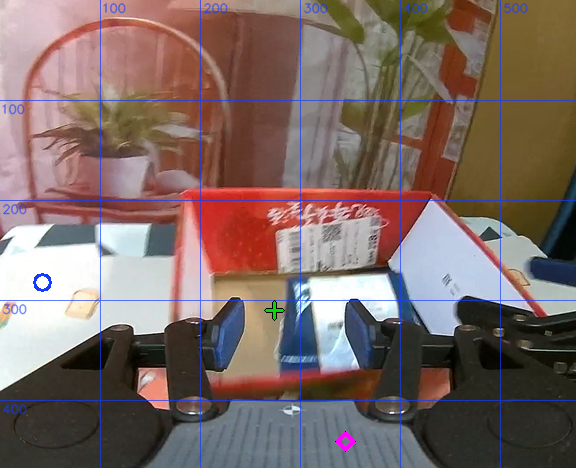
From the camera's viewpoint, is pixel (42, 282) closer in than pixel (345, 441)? no
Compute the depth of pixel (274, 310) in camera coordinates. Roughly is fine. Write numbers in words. thirty-eight centimetres
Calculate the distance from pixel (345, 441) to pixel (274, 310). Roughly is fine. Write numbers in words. thirty-three centimetres
